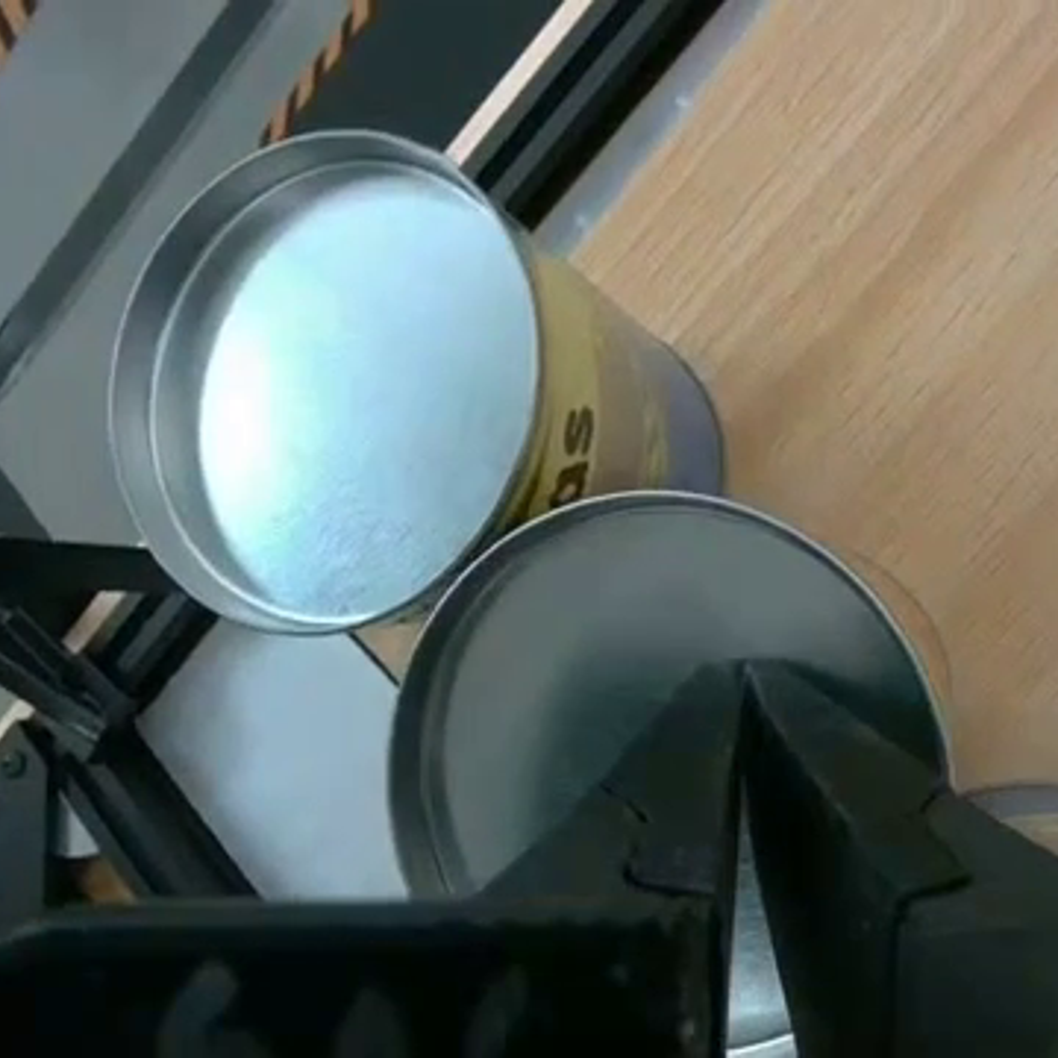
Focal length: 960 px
The can seen at 389,386 width? Answer: About 71 millimeters.
Depth to the can seen at 389,386, please. Answer: About 121 millimeters.
